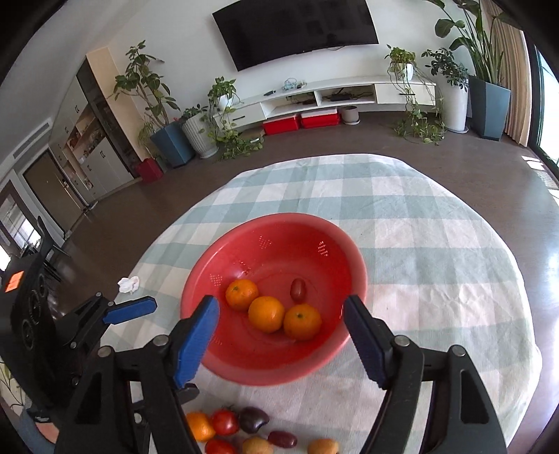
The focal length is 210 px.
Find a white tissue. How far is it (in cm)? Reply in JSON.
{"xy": [126, 286], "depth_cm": 33.0}
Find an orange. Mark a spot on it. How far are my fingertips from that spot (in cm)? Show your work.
Where the fingertips would meet: at (282, 300), depth ~ 12.9 cm
Orange: at (266, 313), depth ~ 20.6 cm
Forward = object depth - fingertip depth = 20.6 - 12.9 = 7.7 cm
Right of the fingertips ~ -1.5 cm
Down from the fingertips ~ 3.5 cm
Distance = sqrt(forward**2 + right**2 + down**2) = sqrt(7.7**2 + (-1.5)**2 + 3.5**2) = 8.6 cm
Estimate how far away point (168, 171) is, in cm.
235.9
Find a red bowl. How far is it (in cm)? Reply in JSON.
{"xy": [272, 249], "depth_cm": 27.9}
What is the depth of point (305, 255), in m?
0.26
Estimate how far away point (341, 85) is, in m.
1.32
